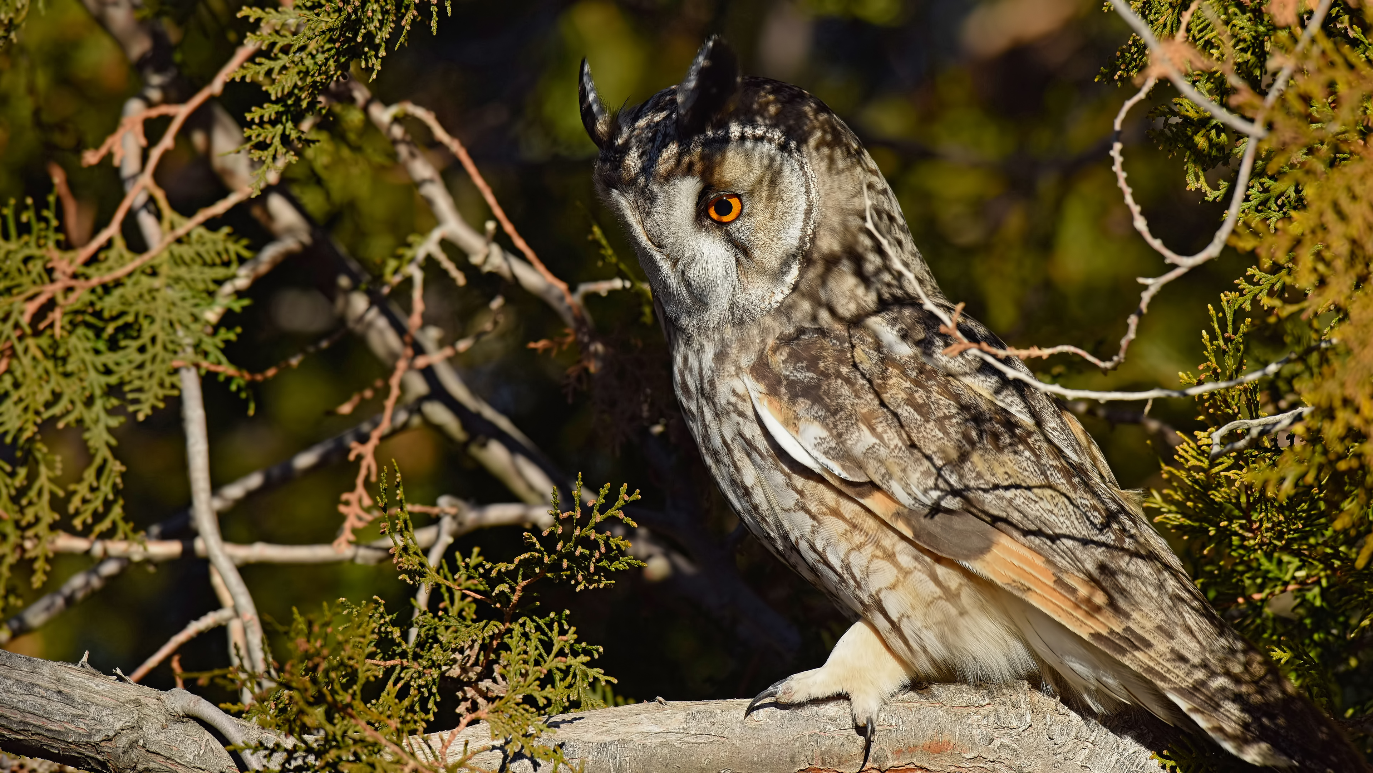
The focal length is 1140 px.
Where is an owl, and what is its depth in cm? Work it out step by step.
Location: (904, 435)
Edges: (585, 66), (1321, 771)
Apparent span = sqrt((1321 - 585)**2 + (771 - 66)**2) = 1019 px
Physical span ~ 35.0 cm
Depth = focal length * physical span / apparent span = 1140 * 35.0 / 1019 = 39.2 cm
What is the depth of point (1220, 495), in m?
0.362
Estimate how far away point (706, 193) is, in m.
0.400
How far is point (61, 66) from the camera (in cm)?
55.0
